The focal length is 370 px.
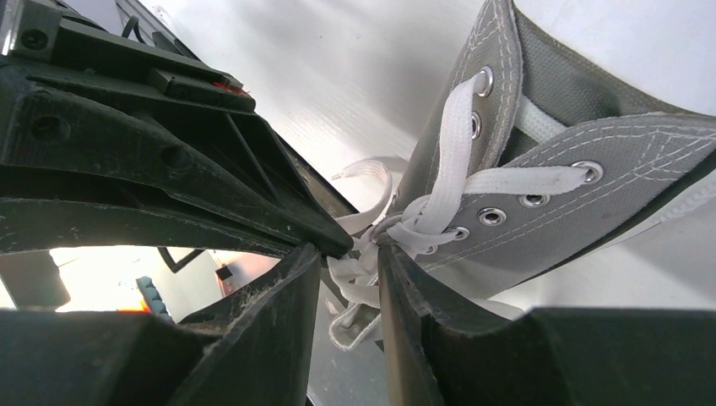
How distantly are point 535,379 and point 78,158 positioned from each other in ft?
0.407

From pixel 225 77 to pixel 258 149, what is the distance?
1.40 inches

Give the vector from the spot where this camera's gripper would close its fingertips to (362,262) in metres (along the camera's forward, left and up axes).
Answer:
(0.016, -0.006, -0.009)

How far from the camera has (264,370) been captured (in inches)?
2.54

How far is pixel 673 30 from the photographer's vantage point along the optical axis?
80 millimetres

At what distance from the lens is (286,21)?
0.263 meters

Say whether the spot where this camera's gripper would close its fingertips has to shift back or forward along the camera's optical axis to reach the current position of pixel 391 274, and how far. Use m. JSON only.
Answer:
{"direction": "back", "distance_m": 0.041}

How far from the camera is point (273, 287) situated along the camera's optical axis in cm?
9.3

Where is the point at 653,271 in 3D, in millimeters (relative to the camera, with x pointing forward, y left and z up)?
(142, -117, -27)

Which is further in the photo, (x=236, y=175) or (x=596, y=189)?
(x=236, y=175)

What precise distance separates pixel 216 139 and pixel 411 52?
4.24 inches

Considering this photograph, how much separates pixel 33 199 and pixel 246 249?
68 millimetres

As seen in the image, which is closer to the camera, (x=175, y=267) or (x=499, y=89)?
(x=499, y=89)

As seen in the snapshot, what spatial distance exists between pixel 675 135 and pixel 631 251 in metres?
0.072

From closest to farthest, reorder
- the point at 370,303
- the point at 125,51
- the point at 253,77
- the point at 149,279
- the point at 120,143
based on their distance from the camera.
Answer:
the point at 120,143 < the point at 125,51 < the point at 370,303 < the point at 253,77 < the point at 149,279

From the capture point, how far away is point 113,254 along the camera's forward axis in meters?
2.553

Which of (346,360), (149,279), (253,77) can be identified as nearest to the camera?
(253,77)

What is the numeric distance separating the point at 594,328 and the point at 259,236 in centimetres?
12.7

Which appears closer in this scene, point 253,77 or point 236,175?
point 236,175

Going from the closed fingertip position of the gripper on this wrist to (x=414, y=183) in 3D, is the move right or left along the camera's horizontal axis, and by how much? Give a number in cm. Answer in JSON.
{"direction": "right", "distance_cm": 2.9}

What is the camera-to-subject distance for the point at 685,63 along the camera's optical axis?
0.081 meters

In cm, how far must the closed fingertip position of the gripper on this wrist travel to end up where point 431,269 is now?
4.3

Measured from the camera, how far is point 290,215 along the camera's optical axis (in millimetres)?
145

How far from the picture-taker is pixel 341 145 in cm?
27.4

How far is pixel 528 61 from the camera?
106 millimetres

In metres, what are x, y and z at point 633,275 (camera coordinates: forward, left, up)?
(0.148, -0.115, -0.030)

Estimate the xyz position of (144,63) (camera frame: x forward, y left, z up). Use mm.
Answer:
(137, 80, 52)
